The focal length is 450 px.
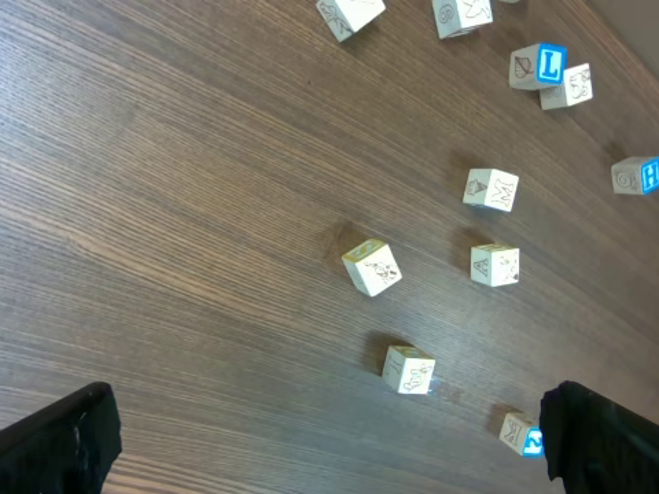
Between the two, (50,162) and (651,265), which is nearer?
(50,162)

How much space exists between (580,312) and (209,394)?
37.8cm

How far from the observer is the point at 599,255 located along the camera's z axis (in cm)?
45.8

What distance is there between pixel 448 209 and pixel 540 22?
18.5 cm

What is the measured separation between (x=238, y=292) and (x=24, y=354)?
138 mm

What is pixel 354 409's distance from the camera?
377mm

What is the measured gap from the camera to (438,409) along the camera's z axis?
41.0 cm

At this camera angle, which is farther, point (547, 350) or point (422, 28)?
point (547, 350)

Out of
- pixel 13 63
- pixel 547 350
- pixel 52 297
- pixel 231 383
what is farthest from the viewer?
pixel 547 350

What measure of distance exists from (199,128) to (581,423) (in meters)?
0.278

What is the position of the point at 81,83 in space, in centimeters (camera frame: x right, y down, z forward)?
(-15.0, -9.9, 27.0)

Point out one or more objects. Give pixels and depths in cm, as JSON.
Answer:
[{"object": "pale cube", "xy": [408, 369], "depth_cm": 35.5}]

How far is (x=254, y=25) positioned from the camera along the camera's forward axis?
0.988ft

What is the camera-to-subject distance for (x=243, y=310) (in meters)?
0.328

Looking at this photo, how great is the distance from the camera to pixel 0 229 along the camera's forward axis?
0.266 m

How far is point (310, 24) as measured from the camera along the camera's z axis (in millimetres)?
315

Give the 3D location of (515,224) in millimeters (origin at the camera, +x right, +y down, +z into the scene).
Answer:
(172, -21, 410)

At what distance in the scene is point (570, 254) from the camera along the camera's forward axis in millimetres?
442
